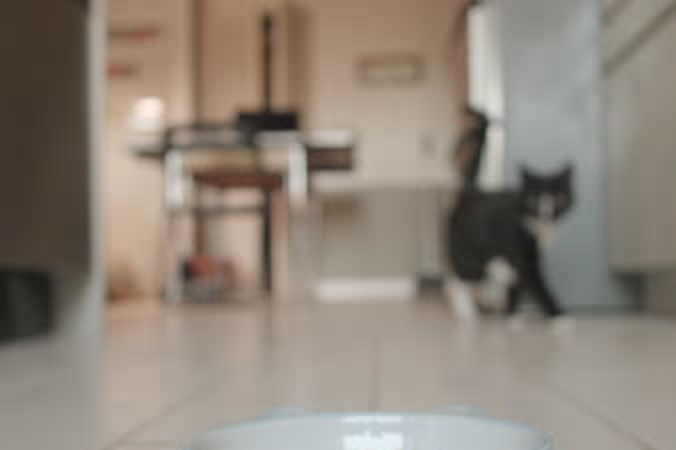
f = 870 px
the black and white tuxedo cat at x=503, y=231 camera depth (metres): 1.68
